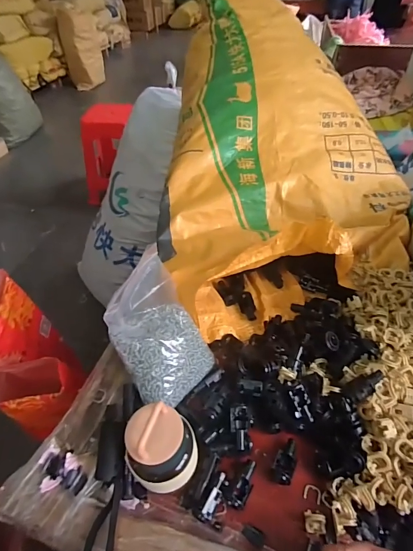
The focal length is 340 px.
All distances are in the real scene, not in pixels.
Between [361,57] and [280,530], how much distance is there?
1687 mm

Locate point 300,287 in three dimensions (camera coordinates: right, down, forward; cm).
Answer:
(17.4, 2.3, 63.0)

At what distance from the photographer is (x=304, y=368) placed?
1.596 feet

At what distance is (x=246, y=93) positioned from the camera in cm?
71.3

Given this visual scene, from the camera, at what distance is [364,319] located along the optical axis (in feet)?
1.72

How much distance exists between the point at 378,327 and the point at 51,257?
1691 millimetres

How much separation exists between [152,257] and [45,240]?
1596 mm

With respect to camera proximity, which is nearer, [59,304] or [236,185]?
[236,185]

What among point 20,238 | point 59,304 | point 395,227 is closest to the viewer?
point 395,227

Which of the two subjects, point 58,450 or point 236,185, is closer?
point 58,450

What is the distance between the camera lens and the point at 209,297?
60.0cm

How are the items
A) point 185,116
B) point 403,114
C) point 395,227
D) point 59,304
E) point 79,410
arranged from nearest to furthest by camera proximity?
point 79,410
point 395,227
point 185,116
point 403,114
point 59,304

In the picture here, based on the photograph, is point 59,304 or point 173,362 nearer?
point 173,362

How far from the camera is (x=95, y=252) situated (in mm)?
1285

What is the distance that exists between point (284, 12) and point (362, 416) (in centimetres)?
86.9

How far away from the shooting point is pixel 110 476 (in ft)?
1.28

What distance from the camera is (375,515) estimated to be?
0.38m

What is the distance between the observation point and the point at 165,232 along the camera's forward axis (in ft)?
2.09

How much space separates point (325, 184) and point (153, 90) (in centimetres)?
73.0

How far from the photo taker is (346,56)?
56.49 inches

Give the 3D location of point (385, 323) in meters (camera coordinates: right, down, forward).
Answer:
(0.260, 0.070, 0.494)

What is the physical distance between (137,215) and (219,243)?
630 millimetres

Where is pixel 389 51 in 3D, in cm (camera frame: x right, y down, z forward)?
(74.4, -91.2, 138.5)
